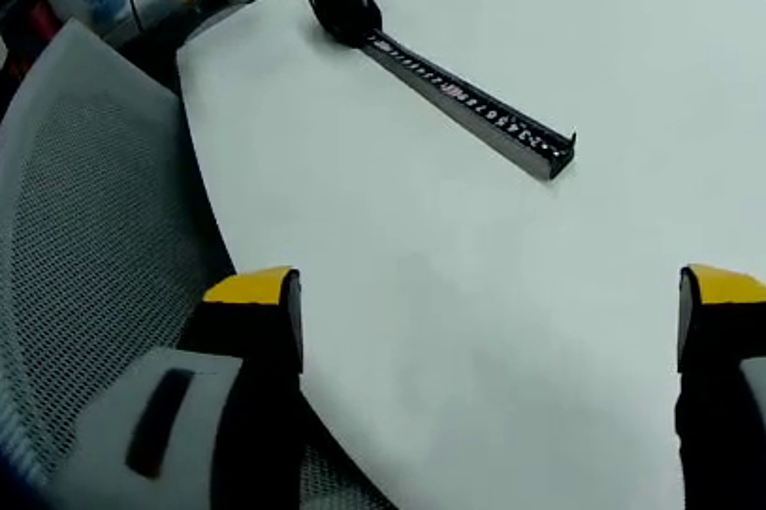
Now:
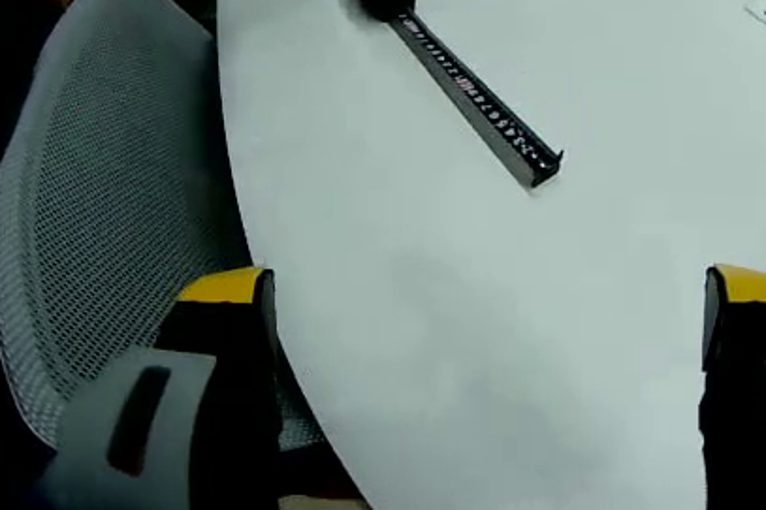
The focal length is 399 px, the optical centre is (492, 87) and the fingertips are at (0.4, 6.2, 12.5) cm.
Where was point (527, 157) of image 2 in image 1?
[538, 148]
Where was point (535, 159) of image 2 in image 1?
[547, 149]
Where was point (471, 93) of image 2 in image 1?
[461, 97]
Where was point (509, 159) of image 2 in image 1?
[518, 154]
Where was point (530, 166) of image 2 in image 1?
[544, 157]
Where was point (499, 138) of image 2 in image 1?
[503, 136]
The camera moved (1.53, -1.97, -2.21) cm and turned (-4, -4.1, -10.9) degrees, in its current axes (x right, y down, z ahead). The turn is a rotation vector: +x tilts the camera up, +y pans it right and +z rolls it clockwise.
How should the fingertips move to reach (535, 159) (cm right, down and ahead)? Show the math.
Same point in image 1: (547, 149)
Lens distortion: small
With the camera's turn undone = (547, 149) rotated by (4, 4.1, 10.9) degrees = (565, 133)
Shift in x = 565 - 535 = 30 px
Pixels from centre = 565 - 492 = 73 px
Depth = (focal length · move right - pixels from centre · move ahead) / shift = (399 · 1.53 - 73 · (-2.21)) / 30 = (610.47 - (-161.33)) / 30 = 771.8 / 30 = 25.7 cm
Right of the camera = (x - centre x) · depth / focal length = (535 - 492) · 25.7 / 399 = 2.8 cm
Down from the camera = (y - centre y) · depth / focal length = (159 - 87) · 25.7 / 399 = 4.6 cm
Offset = (right, down, depth) - fingertips = (2.8, 4.6, 25.7) - (0.4, 6.2, 12.5) = (2.4, -1.6, 13.2) cm
Is that point where the fingertips would close? no
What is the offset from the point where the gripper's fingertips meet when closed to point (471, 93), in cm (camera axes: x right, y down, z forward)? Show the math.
Same point in image 1: (461, 97)
Lens distortion: small
With the camera's turn undone = (461, 97) rotated by (4, 4.1, 10.9) degrees = (491, 66)
Shift in y = 66 - 93 = -27 px
Pixels from centre = 66 - 87 = -21 px
Depth = (focal length · move down - pixels from centre · move ahead) / shift = (399 · (-1.97) - (-21) · (-2.21)) / (-27) = (-786.03 - 46.41) / (-27) = -832.44 / (-27) = 30.8 cm
Right of the camera = (x - centre x) · depth / focal length = (471 - 492) · 30.8 / 399 = -1.6 cm
Down from the camera = (y - centre y) · depth / focal length = (93 - 87) · 30.8 / 399 = 0.5 cm
Offset = (right, down, depth) - fingertips = (-1.6, 0.5, 30.8) - (0.4, 6.2, 12.5) = (-2.0, -5.7, 18.3) cm
Is that point where the fingertips would close? no
